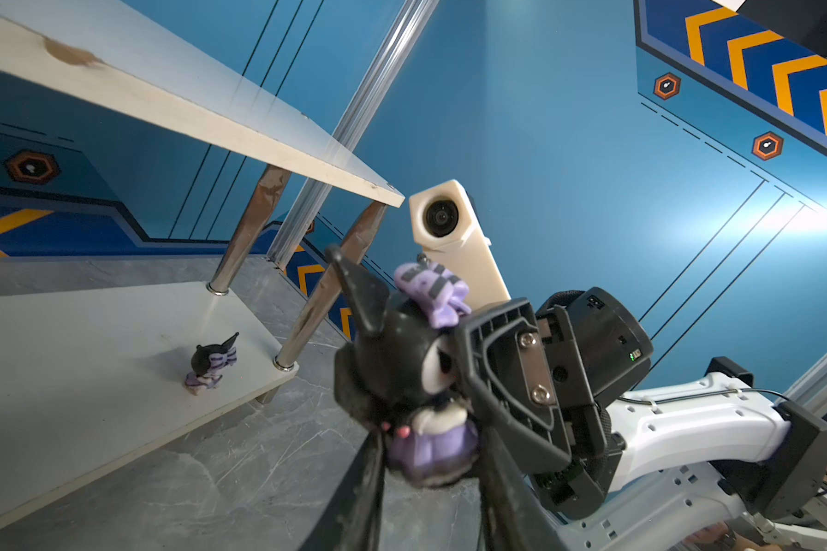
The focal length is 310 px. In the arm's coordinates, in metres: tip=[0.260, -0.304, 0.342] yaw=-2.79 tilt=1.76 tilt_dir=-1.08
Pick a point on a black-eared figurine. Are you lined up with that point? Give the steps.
Black-eared figurine: pixel (412, 376)
Going straight down, the gripper lands at: (429, 448)
Error right in the picture ≈ -0.019 m
Error up in the picture ≈ -0.007 m, ignoring height (the point only appears above the landing spot because of the viewpoint)
Picture right, in the arm's axes = (cos(yaw), sin(yaw)) = (cos(-2.79), sin(-2.79)) = (-0.939, -0.344)
Picture up, in the arm's axes = (-sin(yaw), cos(yaw)) = (0.344, -0.939)
Move = error right * picture right + error up * picture up = -0.019 * (-0.939, -0.344) + (-0.007) * (0.344, -0.939) = (0.015, 0.013) m
Goal = tip + move = (0.260, -0.304) + (0.015, 0.013) = (0.275, -0.291) m
Length of the move = sqrt(0.015^2 + 0.013^2) = 0.01985 m
Lined up (within 0.02 m)? 0.01985 < 0.02, so yes
